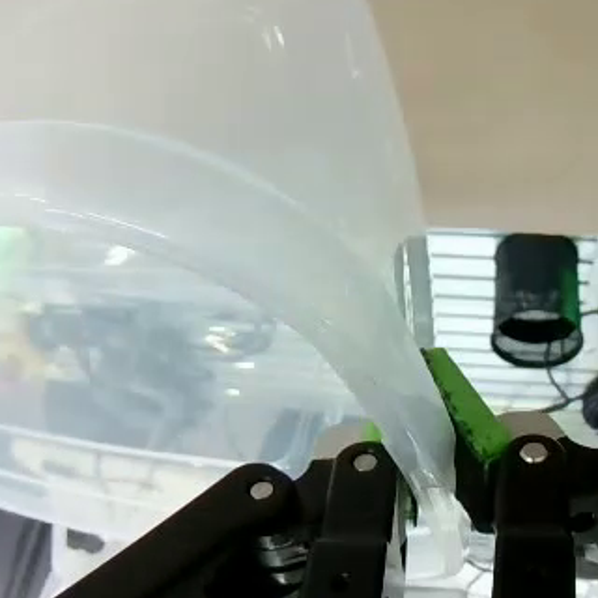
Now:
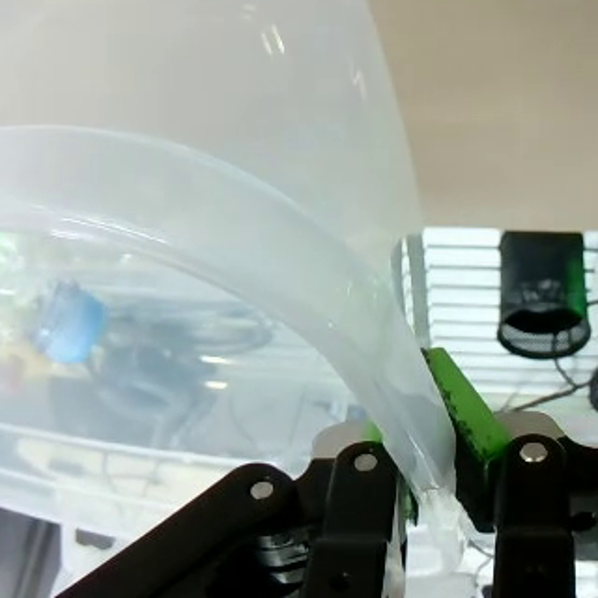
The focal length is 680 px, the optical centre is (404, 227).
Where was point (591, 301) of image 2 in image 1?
[584, 312]
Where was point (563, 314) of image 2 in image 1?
[557, 323]
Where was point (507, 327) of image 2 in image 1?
[501, 337]
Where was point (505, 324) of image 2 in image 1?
[499, 333]
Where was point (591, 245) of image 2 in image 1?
[585, 257]
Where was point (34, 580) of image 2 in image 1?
[24, 591]
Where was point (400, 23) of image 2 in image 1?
[401, 25]
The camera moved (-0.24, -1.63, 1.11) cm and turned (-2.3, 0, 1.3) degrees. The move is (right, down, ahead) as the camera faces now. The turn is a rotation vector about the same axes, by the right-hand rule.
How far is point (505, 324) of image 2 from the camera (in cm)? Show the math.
Match in image 1: (499, 333)
Lens distortion: small
Corrected for the turn = (499, 333) rotated by (2.3, 0, -1.3) degrees = (501, 303)
Parallax in y = 303 - 324 = -21 px
Pixels from centre = 303 - 227 = 76 px
Depth = (focal length × move down - pixels from centre × move ahead) / parallax = (680 × (-1.63) - 76 × 1.11) / (-21) = (-1108.4 - 84.36) / (-21) = -1192.76 / (-21) = 56.8 cm
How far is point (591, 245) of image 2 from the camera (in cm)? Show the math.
Match in image 1: (585, 257)
Lens distortion: small
Corrected for the turn = (585, 257) rotated by (2.3, 0, -1.3) degrees = (585, 226)
Parallax in y = 226 - 245 = -19 px
Pixels from centre = 226 - 227 = -1 px
Depth = (focal length × move down - pixels from centre × move ahead) / parallax = (680 × (-1.63) - (-1) × 1.11) / (-19) = (-1108.4 - (-1.11)) / (-19) = -1107.29 / (-19) = 58.3 cm
